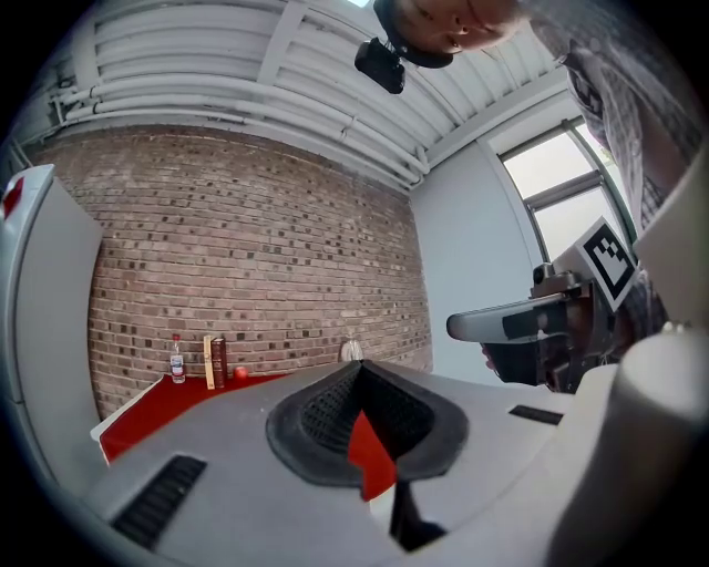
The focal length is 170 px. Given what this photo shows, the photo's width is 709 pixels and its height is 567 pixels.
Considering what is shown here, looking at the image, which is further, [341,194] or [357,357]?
[341,194]

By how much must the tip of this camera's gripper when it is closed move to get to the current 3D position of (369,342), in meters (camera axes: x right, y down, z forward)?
(0.085, 0.415, 1.110)

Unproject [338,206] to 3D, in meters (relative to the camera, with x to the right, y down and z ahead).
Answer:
(-0.155, -0.620, 1.322)

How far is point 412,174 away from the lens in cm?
157.2

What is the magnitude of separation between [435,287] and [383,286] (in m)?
0.67

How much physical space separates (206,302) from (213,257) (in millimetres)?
253

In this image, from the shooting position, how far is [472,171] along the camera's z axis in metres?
1.32

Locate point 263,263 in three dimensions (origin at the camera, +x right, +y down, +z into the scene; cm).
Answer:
(-56.1, -10.7, 92.1)

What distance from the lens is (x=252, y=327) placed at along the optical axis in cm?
82.0

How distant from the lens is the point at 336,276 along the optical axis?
3.878ft

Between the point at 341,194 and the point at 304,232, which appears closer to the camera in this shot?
the point at 304,232

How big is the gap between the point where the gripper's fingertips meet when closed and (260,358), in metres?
0.96

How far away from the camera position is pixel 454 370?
1.42m

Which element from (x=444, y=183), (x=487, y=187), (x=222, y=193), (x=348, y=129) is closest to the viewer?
(x=222, y=193)

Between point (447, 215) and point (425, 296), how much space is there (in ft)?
2.95

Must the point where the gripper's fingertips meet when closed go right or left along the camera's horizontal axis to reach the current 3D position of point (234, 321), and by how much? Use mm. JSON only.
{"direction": "left", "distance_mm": 669}

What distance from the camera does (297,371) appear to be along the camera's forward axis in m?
0.90

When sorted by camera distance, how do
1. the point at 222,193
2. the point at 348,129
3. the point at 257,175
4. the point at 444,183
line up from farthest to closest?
1. the point at 444,183
2. the point at 348,129
3. the point at 257,175
4. the point at 222,193

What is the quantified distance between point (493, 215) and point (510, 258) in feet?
1.36

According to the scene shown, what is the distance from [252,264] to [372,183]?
144.7 centimetres

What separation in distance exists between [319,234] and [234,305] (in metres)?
0.72

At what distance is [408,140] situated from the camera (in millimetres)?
1496

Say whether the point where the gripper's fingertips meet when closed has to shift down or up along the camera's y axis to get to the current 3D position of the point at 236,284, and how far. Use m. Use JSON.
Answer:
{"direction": "up", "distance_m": 0.036}

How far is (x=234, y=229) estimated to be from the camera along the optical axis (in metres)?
0.85

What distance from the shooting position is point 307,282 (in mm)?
1054

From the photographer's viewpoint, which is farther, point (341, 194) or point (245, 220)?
point (341, 194)

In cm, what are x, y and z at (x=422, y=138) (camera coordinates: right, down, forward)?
(73.4, -159.8, 147.9)
